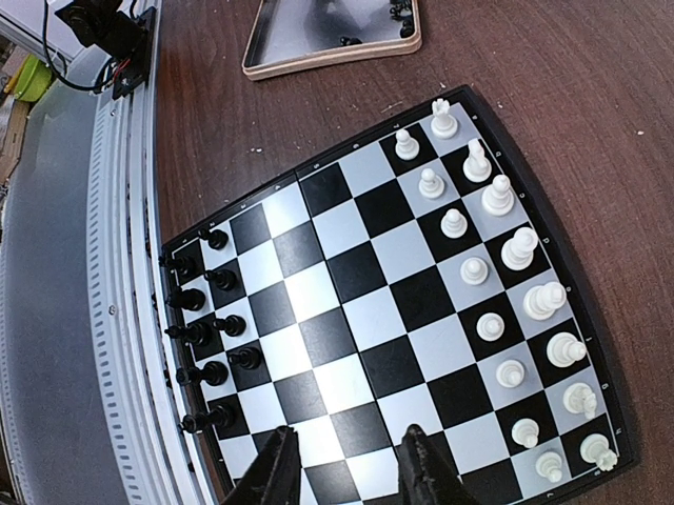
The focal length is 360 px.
the board at pixel <356, 305> along-axis offset from the gripper tips:
12cm.
